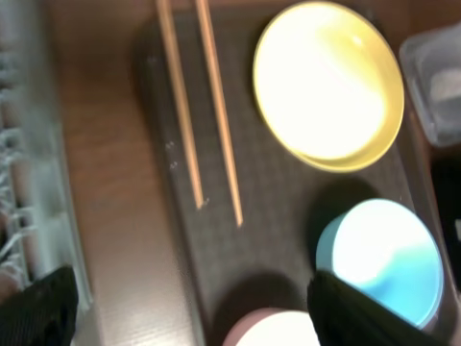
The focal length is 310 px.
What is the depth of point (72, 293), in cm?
9.3
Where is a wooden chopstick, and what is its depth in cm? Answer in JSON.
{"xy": [209, 47], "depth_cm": 32.0}
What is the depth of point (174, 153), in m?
0.30
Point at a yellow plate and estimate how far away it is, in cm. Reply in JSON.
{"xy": [327, 76], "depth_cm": 34.9}
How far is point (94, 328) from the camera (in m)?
0.27
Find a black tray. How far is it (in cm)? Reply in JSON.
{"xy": [248, 263], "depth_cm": 30.9}
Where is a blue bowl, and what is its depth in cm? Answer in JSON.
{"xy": [376, 249], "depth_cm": 33.9}
